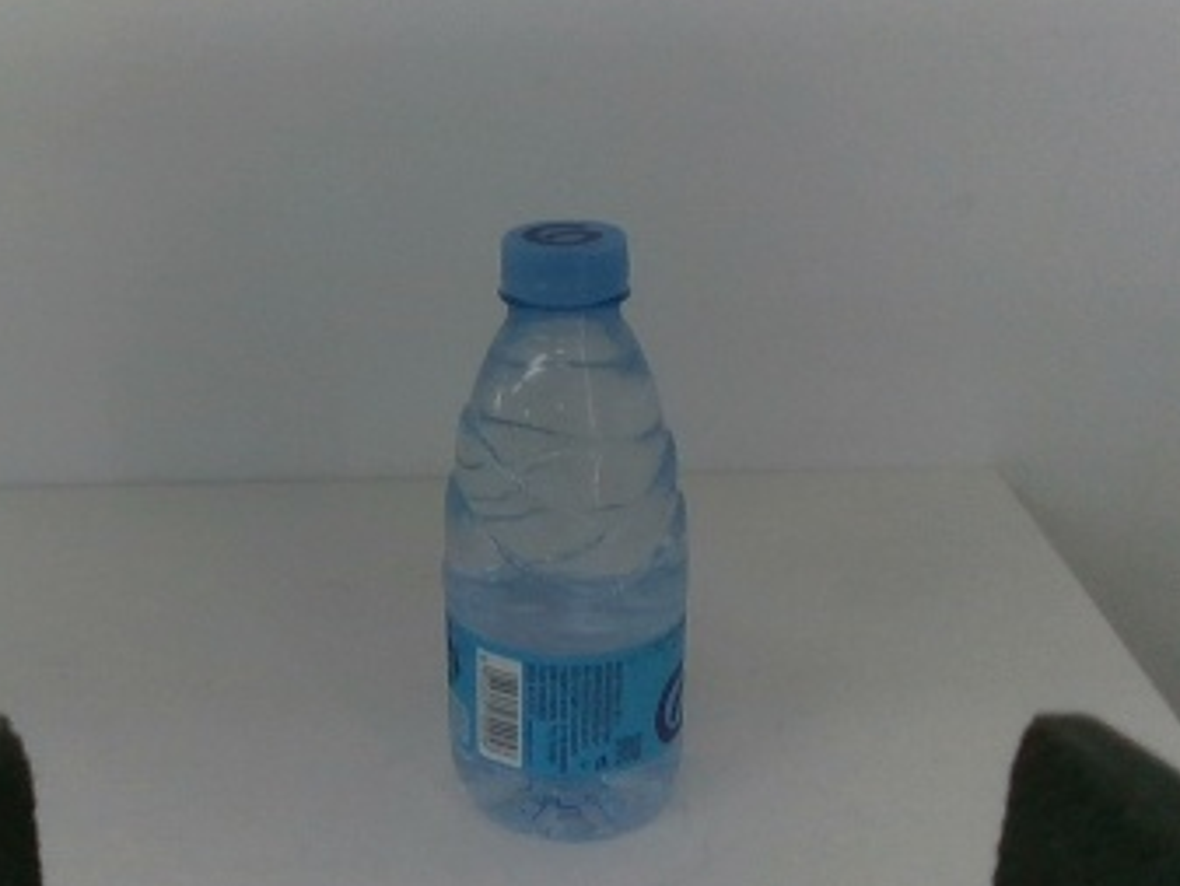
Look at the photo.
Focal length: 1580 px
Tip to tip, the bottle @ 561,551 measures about 16.3 centimetres.
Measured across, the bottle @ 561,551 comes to 6.1 centimetres.
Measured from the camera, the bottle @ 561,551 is 39.5 centimetres away.
